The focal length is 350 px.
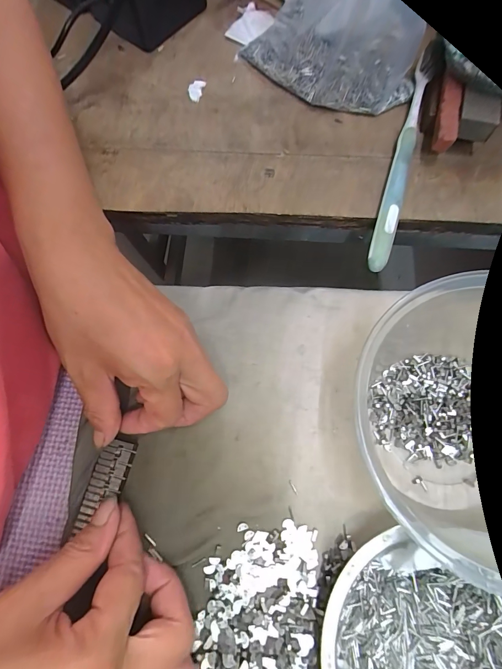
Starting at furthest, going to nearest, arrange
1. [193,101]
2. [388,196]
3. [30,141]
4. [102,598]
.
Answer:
[193,101] > [388,196] > [30,141] > [102,598]

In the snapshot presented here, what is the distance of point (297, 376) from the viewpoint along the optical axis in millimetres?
236

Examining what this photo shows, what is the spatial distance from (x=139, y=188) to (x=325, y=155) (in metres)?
0.138

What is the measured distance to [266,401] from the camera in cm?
23.1

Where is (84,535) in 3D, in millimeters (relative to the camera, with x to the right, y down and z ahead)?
(-87, 105, 185)

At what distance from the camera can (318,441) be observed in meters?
0.224

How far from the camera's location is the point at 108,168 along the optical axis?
262 millimetres

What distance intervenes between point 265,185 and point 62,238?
0.141 meters

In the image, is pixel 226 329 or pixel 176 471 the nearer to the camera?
pixel 176 471

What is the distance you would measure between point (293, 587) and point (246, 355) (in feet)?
0.449

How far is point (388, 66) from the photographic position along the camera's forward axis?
0.261 m

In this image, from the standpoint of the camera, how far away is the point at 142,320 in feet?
0.595

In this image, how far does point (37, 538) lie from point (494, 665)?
10.39 inches

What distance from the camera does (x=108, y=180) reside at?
26.0 cm

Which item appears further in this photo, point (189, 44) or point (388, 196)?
point (189, 44)

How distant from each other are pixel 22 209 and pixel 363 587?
275mm

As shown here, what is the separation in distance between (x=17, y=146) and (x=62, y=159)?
0.021m

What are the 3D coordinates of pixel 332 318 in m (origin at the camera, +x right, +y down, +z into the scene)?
(0.059, -0.011, 0.255)

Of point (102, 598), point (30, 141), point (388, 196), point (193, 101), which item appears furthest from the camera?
point (193, 101)

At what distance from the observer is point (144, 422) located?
0.685 feet

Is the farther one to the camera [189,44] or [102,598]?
[189,44]

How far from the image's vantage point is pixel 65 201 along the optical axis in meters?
0.191

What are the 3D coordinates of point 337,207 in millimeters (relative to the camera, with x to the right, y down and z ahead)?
(60, -88, 245)
